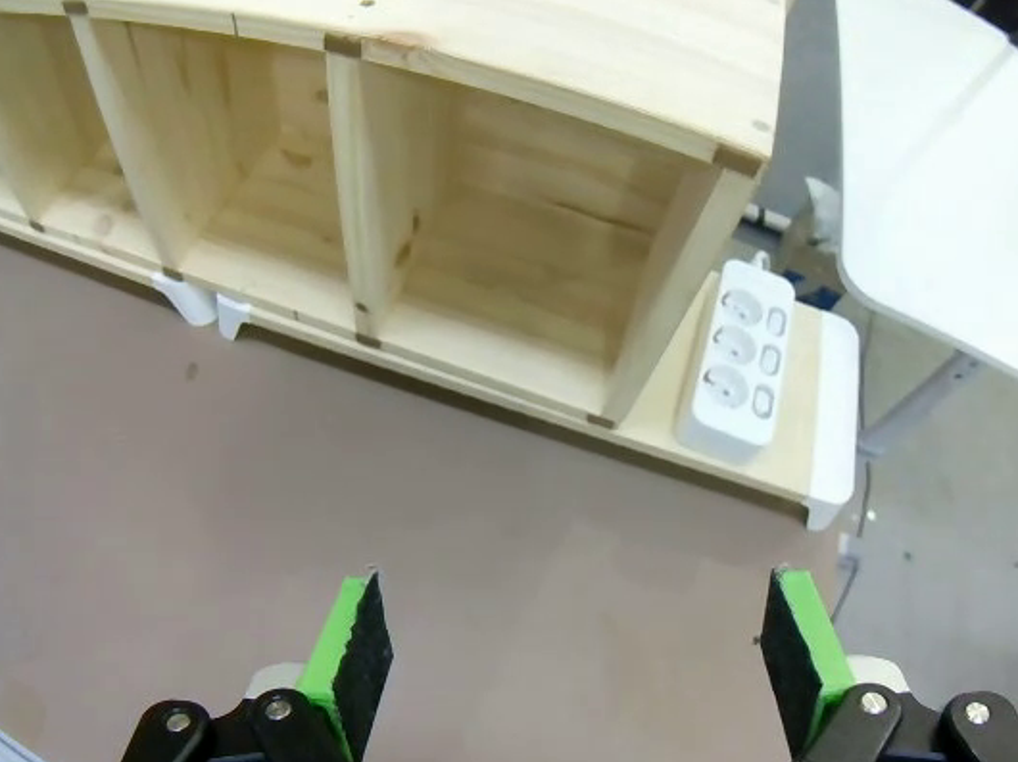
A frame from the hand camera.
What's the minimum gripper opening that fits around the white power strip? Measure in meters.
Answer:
about 0.068 meters
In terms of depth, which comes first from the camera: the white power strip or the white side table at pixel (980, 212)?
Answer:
the white power strip
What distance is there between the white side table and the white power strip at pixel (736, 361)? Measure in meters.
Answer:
about 0.676 meters
